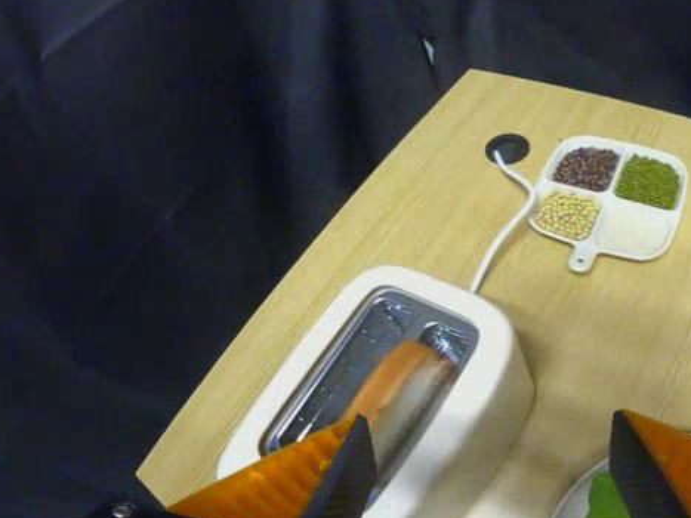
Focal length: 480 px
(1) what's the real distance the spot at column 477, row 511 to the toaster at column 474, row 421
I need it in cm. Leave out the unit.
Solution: 17.9
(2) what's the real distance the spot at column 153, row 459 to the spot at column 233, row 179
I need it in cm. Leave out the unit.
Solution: 52.9
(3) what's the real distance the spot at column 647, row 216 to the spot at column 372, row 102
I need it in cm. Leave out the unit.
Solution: 64.7
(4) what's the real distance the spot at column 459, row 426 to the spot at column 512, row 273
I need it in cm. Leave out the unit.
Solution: 26.1
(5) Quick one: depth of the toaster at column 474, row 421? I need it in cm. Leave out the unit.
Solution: 24.0
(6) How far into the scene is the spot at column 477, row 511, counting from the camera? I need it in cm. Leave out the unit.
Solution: 34.3
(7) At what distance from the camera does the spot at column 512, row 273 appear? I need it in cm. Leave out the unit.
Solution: 45.9
